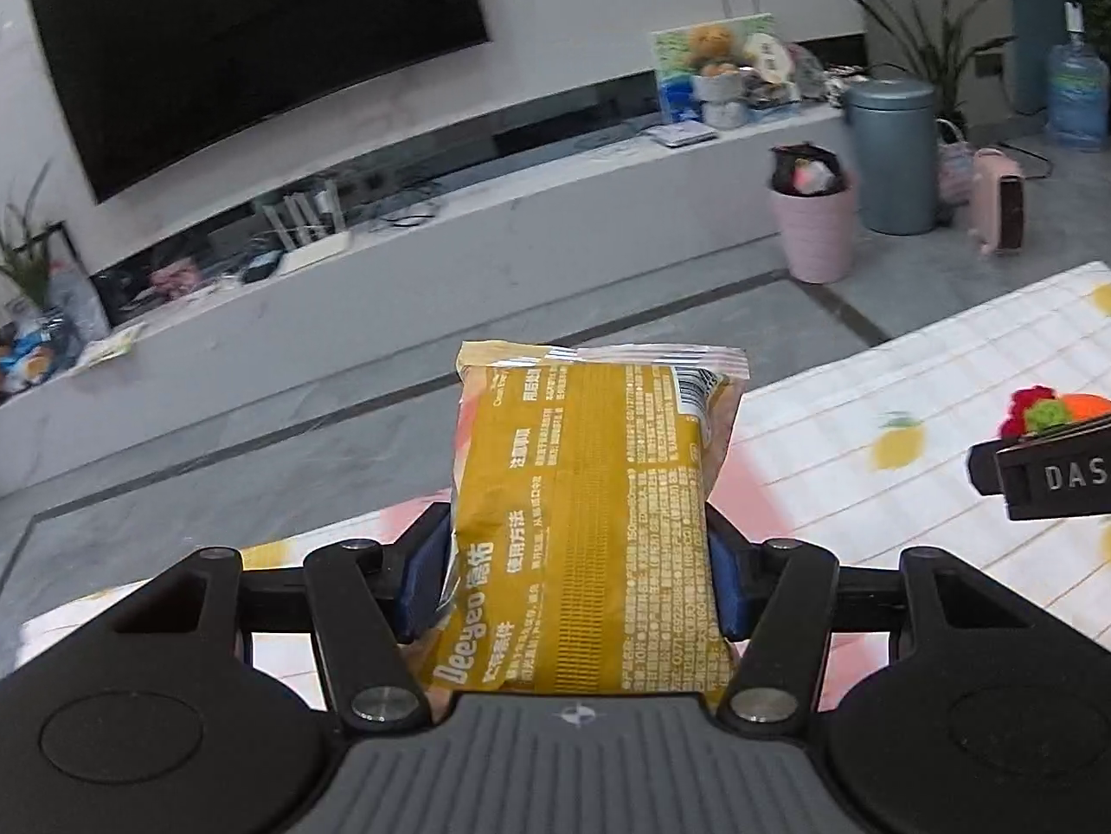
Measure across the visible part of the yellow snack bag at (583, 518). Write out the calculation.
Real size ≈ 5.2 cm
Edge pixels: (453, 511), (704, 525)
Size in the image = √((704 − 453)² + (525 − 511)²) = 251 px
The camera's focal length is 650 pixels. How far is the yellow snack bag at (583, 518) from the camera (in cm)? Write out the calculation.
Depth = focal length × real size / size in the image = 650 × 5.2 / 251 = 13.5 cm
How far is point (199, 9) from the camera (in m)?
1.25
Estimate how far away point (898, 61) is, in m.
1.81
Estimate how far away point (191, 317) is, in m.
1.48
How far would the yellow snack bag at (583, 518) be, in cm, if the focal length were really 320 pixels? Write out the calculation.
Depth = focal length × real size / size in the image = 320 × 5.2 / 251 = 6.6 cm
